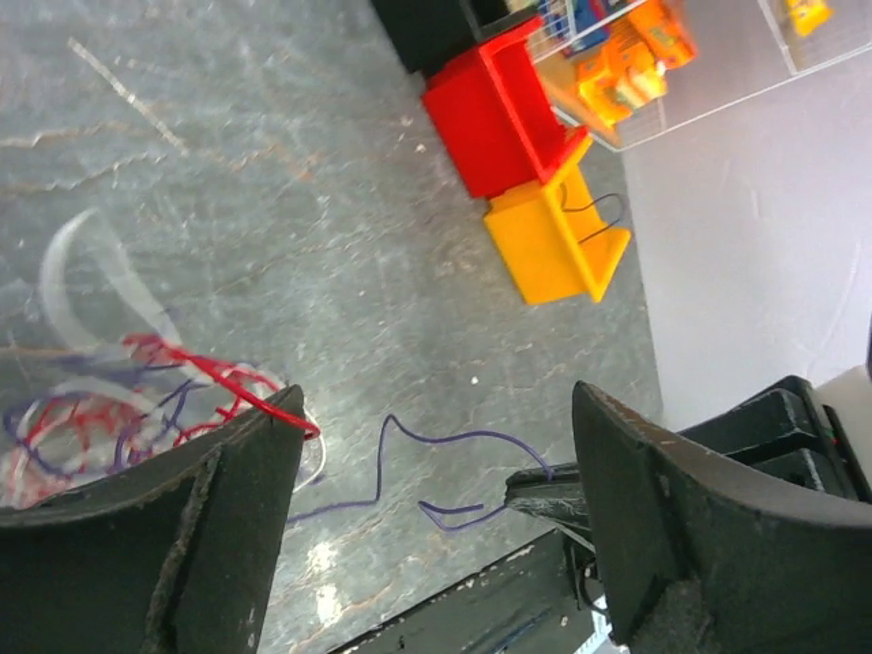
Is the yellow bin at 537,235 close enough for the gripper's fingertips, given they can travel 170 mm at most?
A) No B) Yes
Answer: A) No
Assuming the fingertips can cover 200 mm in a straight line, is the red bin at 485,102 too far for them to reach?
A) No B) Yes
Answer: B) Yes
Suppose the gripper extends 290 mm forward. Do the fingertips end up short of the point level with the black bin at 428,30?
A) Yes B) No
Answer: A) Yes
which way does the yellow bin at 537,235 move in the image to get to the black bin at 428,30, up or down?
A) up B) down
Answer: A) up
